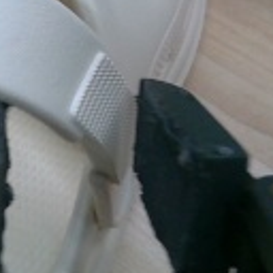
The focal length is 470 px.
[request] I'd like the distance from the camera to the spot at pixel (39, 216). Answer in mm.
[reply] 193
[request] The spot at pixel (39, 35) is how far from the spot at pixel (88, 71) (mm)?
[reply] 14
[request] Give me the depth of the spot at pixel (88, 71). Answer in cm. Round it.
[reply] 10
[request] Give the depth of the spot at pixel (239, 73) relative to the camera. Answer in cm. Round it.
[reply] 23
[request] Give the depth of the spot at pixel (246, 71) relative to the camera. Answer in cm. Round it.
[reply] 23
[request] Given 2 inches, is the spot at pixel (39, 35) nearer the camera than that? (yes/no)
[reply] no
